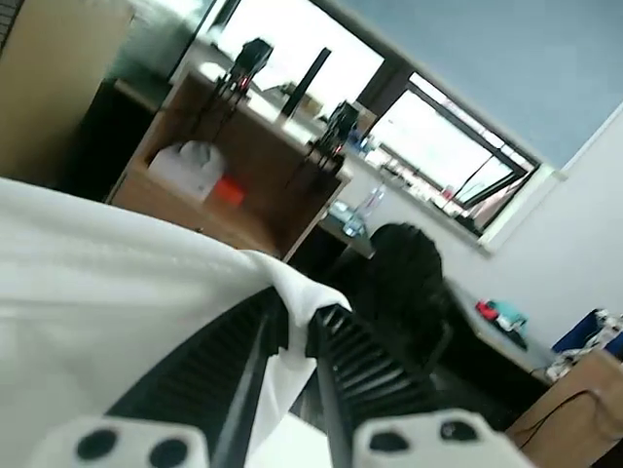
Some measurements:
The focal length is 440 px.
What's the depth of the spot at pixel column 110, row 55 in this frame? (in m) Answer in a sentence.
It's 1.48 meters away.
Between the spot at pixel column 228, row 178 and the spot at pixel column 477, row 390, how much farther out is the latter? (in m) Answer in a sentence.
The spot at pixel column 477, row 390 is 0.65 meters farther back.
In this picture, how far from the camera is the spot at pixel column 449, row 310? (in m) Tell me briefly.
2.23 meters.
